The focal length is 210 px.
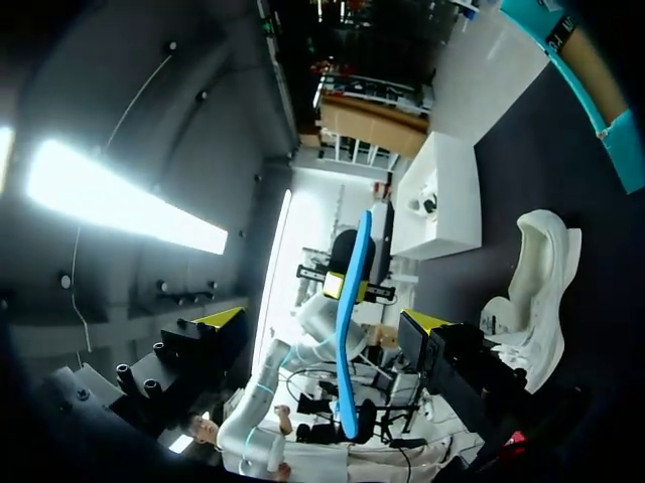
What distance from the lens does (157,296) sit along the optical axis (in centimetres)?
226.0

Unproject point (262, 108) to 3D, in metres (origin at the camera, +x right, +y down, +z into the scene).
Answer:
(-1.184, -2.522, 3.522)

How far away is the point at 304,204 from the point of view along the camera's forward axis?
499.0 centimetres

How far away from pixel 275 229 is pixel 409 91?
4039 mm

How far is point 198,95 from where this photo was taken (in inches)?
83.49

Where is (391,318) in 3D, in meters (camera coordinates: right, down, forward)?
(1.108, 1.324, 3.151)

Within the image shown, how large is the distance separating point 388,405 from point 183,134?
3945mm

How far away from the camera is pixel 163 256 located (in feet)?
7.765

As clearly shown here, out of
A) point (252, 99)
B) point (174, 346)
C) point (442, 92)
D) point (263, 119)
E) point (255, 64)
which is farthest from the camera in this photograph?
point (263, 119)

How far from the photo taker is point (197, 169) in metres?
2.717

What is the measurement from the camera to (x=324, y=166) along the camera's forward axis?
4.994 m

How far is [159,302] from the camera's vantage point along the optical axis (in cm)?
222.7

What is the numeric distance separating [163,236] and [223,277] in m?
3.030

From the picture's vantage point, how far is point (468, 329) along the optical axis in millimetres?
68

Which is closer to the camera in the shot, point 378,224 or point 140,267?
point 378,224

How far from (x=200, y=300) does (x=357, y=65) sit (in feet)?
15.671

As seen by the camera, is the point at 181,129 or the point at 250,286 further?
the point at 250,286
